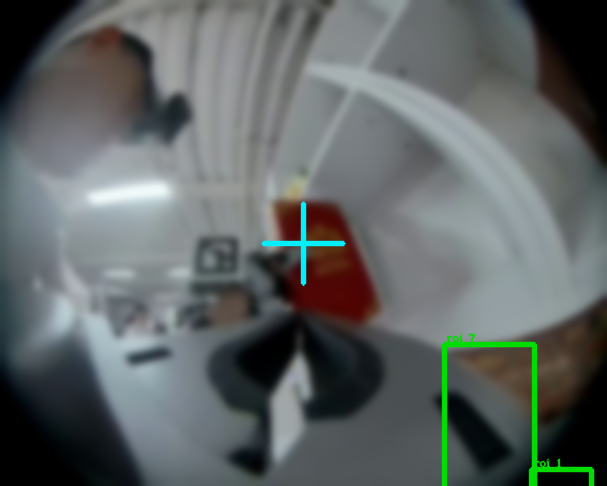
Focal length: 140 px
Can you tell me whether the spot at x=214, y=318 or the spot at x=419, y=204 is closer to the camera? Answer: spot at x=214, y=318
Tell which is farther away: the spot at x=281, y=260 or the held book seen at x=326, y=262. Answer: held book seen at x=326, y=262
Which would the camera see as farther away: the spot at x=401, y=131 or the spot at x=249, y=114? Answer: spot at x=249, y=114
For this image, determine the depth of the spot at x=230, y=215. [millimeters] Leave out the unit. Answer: 2248
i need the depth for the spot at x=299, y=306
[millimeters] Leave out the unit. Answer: 220
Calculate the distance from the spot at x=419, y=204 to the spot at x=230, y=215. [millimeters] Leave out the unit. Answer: 2502
